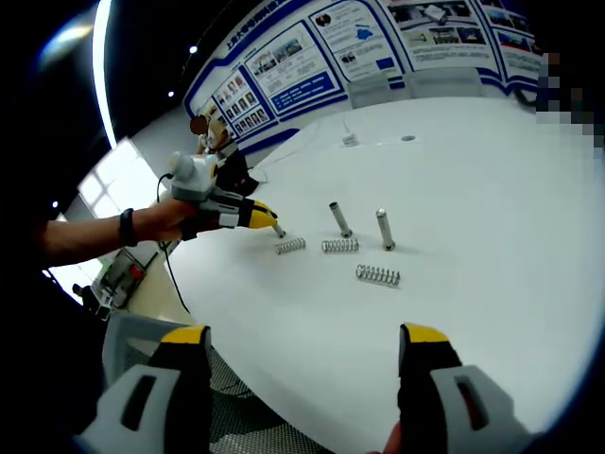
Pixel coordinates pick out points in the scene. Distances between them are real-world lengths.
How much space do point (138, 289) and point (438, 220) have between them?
174.52 inches

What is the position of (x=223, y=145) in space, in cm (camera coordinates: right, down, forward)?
(-102.7, -112.2, 216.5)

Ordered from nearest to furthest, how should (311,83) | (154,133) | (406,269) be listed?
1. (406,269)
2. (311,83)
3. (154,133)

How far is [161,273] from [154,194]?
6.268 feet

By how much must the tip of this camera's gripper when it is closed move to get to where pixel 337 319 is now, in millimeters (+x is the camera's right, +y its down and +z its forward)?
(30, 30, 75)

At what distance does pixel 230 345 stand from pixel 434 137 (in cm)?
59.3

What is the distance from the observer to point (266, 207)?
33.9 centimetres

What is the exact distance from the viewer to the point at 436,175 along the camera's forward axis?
0.283 metres

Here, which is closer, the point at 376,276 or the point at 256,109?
the point at 376,276

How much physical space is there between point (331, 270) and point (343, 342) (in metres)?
0.098

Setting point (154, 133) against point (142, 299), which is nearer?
point (142, 299)

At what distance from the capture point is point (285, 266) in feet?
0.985

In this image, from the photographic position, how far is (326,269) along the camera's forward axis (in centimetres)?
25.9

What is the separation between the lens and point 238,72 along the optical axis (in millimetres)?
2139

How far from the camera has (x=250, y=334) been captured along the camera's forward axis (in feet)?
0.764

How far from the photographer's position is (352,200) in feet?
1.125

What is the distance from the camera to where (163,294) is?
2075 millimetres

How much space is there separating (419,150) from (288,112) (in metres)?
2.620

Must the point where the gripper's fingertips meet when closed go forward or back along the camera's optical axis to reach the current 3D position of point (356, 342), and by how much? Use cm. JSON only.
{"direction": "forward", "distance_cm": 4.5}

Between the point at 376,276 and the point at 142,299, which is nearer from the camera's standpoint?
the point at 376,276

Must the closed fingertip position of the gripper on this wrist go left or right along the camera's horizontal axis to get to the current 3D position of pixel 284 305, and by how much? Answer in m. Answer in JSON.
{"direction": "left", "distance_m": 0.032}

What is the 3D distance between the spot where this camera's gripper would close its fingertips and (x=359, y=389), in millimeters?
89

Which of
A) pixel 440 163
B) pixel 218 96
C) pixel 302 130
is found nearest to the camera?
pixel 440 163

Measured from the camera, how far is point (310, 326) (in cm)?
20.7

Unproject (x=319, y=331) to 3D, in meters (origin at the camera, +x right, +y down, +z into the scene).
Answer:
(0.015, 0.105, 0.199)

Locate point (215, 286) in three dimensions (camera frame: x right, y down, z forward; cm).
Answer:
(-17.5, 9.9, 34.8)

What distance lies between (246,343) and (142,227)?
0.776 ft
